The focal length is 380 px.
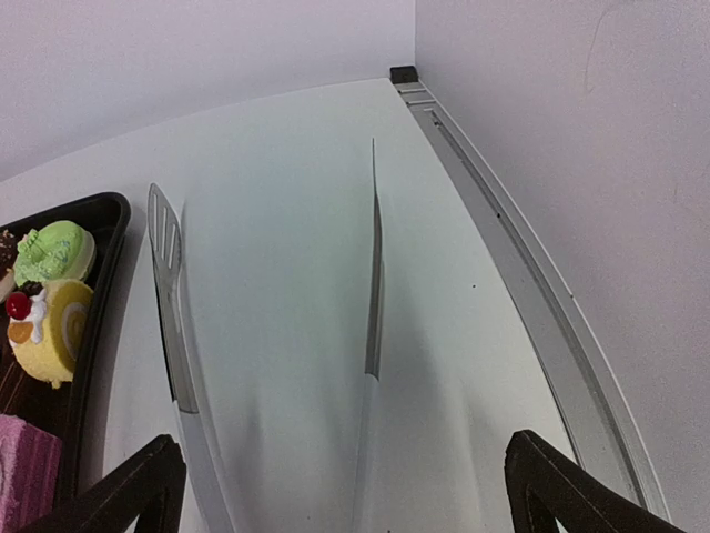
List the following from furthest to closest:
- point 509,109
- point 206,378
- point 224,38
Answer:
point 224,38 → point 509,109 → point 206,378

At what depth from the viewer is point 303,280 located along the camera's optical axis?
210 millimetres

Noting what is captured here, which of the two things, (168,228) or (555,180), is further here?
(168,228)

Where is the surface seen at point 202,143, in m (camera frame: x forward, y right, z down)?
(0.320, -0.132, -0.113)

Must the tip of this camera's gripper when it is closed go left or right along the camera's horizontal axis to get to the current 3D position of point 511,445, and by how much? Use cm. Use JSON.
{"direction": "right", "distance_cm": 4.5}

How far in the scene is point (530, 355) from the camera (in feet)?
0.55

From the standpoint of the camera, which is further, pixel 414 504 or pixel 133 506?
pixel 414 504

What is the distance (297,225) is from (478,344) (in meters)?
0.13

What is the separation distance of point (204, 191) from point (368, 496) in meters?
0.23

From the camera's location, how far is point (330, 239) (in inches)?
9.02

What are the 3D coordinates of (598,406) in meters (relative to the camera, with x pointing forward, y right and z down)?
(0.157, 0.129, 0.072)

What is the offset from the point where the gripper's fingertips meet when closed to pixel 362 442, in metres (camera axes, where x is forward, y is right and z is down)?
(0.058, 0.007, 0.023)

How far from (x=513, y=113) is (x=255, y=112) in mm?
240

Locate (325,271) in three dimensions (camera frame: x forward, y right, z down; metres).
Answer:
(0.213, -0.012, 0.002)

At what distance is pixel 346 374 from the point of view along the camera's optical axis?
17.3 cm

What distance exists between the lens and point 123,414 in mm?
164

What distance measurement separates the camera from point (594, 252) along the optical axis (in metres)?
0.18

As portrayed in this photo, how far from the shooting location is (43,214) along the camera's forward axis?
0.800ft

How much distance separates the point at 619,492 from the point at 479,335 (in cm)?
11.2

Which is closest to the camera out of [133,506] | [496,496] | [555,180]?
[133,506]

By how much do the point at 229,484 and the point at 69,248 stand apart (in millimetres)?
181

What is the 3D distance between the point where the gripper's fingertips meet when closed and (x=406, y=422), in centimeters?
6.9

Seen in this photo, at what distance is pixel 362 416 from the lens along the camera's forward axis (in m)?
0.16

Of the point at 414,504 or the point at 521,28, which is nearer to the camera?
the point at 414,504

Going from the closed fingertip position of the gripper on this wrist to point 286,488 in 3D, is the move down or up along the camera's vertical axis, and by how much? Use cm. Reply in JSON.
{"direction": "down", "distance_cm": 4.1}

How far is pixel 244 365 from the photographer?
0.18m

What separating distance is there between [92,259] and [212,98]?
0.24 metres
